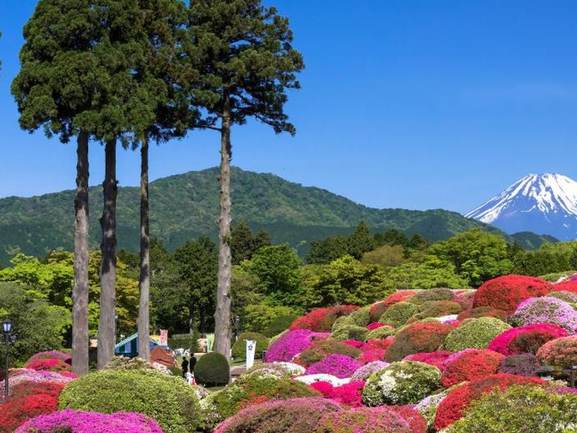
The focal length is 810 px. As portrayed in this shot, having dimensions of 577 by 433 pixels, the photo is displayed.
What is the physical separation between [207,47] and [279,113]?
3.69 meters

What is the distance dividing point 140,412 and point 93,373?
73.6 inches

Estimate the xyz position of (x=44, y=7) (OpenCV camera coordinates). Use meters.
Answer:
(-7.31, -6.27, 25.56)

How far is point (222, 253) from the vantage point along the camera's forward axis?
3124 centimetres

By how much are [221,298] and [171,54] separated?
918cm

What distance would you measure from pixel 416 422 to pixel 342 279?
41.2 meters

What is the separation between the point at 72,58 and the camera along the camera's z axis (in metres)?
25.1

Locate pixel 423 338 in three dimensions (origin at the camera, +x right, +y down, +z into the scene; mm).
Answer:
(4781, 4303, 28236)

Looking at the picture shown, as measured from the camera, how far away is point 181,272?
68559 millimetres

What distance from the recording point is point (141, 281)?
28687 millimetres

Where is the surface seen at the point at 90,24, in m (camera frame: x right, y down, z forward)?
(-5.91, -5.74, 25.40)

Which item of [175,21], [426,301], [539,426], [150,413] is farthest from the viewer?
[426,301]

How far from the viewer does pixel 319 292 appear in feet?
195

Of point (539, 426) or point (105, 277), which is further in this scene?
point (105, 277)

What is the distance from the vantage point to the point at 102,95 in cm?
2531

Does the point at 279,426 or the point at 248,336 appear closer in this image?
the point at 279,426

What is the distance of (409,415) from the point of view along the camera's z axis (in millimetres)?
18131

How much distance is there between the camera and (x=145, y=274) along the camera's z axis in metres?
28.6

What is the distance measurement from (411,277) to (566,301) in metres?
30.8

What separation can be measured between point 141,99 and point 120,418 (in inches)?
455

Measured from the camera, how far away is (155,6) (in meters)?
29.4

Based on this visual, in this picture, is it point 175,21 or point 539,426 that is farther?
point 175,21

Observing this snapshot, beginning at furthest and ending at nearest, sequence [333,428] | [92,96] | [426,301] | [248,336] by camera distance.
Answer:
[248,336]
[426,301]
[92,96]
[333,428]
